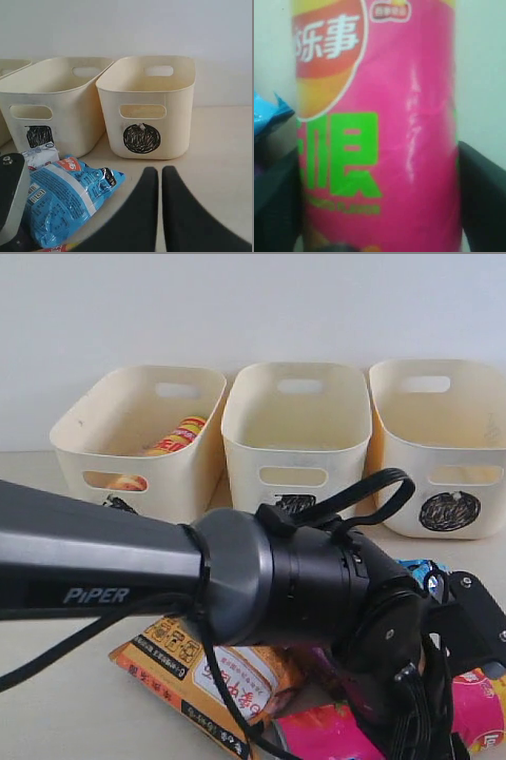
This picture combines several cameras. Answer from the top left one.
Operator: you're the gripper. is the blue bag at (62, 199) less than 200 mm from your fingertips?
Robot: no
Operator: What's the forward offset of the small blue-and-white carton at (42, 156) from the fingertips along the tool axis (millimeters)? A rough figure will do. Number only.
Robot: 266
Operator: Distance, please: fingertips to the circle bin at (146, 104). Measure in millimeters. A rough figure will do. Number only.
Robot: 310
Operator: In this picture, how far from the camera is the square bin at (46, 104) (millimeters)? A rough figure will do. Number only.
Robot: 431
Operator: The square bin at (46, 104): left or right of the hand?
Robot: left
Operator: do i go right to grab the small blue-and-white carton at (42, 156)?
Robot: no
